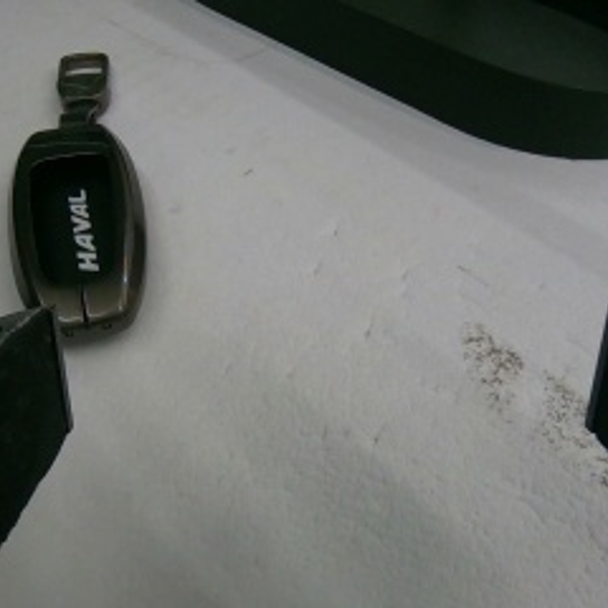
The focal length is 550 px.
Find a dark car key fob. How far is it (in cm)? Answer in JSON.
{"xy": [77, 196], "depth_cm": 17.8}
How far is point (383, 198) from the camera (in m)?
0.20
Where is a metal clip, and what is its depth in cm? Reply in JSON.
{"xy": [84, 69], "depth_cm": 23.4}
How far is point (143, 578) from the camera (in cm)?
12.1
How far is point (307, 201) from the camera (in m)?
0.20
